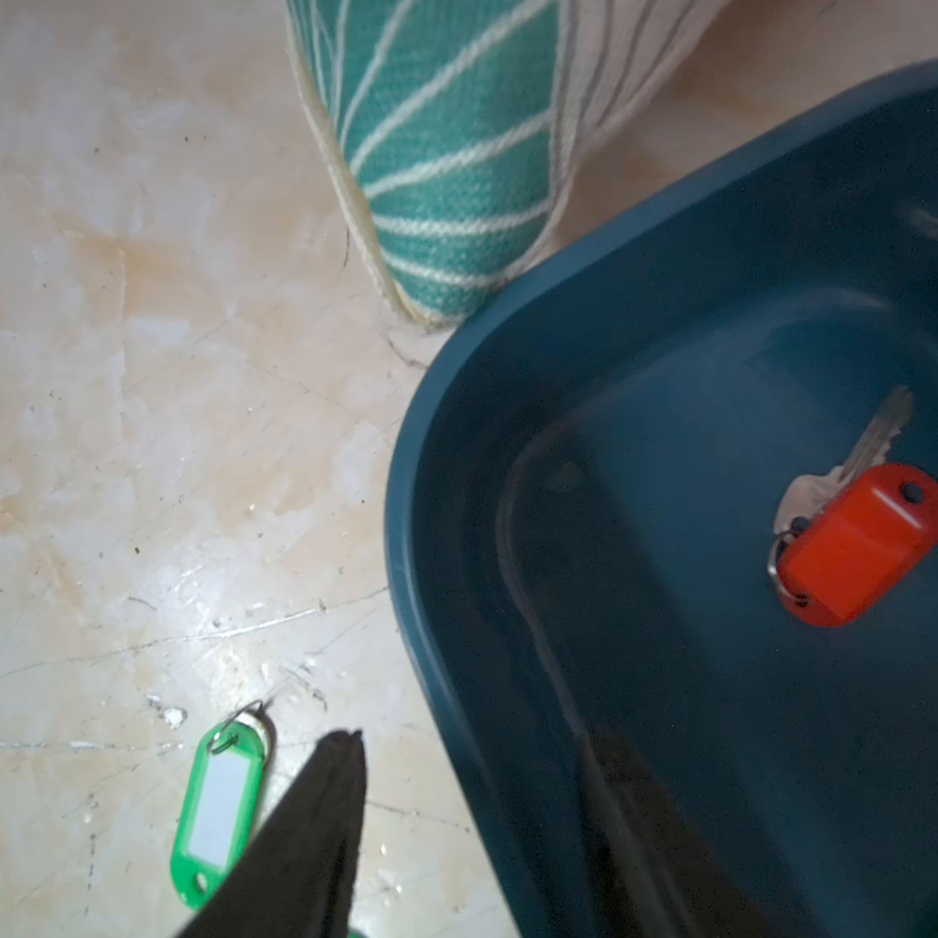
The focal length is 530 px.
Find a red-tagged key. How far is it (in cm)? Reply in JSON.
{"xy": [885, 520], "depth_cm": 14.0}
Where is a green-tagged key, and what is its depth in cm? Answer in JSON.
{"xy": [230, 755], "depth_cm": 16.1}
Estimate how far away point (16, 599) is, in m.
0.183
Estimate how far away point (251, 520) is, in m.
0.175
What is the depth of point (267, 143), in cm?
19.9
